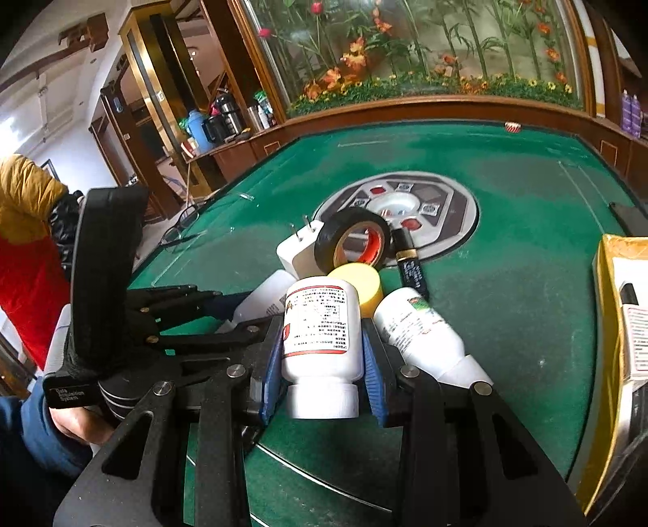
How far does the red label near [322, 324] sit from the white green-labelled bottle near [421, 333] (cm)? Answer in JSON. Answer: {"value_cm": 5.6}
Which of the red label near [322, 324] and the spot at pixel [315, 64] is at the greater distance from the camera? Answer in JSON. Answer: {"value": "spot at pixel [315, 64]"}
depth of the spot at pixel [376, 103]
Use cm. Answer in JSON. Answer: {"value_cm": 105.6}
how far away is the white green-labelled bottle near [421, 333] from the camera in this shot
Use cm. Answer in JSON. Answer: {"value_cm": 12.0}
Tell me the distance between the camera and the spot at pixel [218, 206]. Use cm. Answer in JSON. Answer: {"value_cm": 46.7}
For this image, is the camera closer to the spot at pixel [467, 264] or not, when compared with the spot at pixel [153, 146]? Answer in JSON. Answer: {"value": true}
